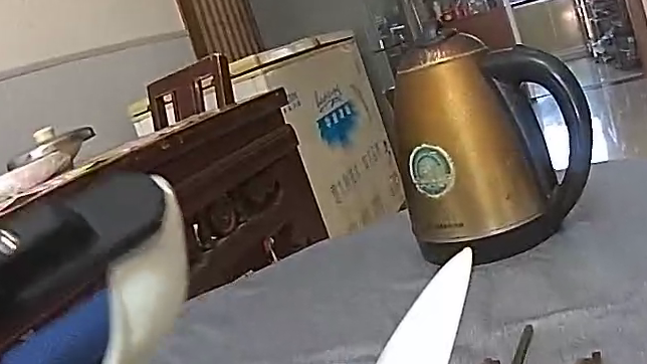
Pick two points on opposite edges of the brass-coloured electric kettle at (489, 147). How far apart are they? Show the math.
True size ≈ 19.0 cm
Opposite edges: (395, 151), (592, 143)
Size in pixels = √((592 - 395)² + (151 - 143)²) = 197 px
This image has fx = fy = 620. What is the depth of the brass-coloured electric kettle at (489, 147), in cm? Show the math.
Distance = focal length × true size / size in pixels = 620 × 19.0 / 197 = 59.8 cm
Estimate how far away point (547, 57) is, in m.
0.539
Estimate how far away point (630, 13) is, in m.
4.227
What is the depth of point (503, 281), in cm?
53.6
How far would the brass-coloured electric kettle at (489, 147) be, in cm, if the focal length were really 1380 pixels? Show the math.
Distance = focal length × true size / size in pixels = 1380 × 19.0 / 197 = 133.1 cm
